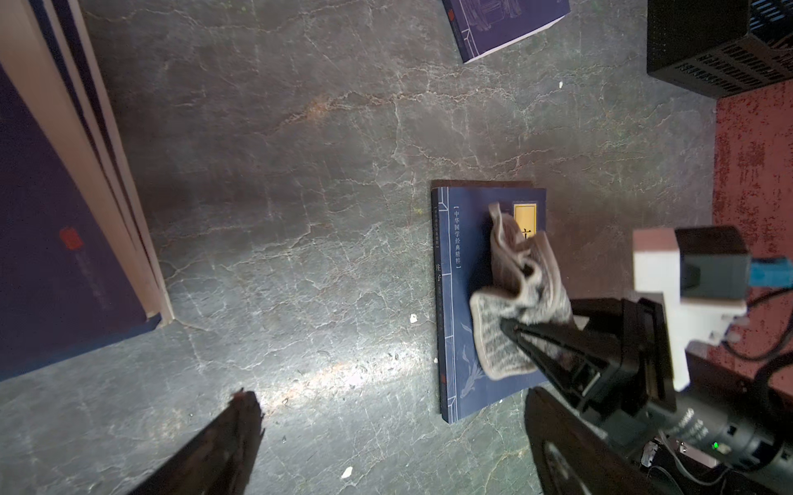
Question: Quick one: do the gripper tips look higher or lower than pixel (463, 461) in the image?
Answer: In the image, the gripper tips appear higher than pixel (463, 461).

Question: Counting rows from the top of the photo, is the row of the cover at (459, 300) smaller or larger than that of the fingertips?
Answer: The row number is smaller for the cover at (459, 300).

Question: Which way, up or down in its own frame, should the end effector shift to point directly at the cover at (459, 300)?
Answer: Shift down.

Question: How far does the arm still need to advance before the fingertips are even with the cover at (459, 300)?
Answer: 13.0 centimetres more.

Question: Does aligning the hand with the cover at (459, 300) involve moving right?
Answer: Yes

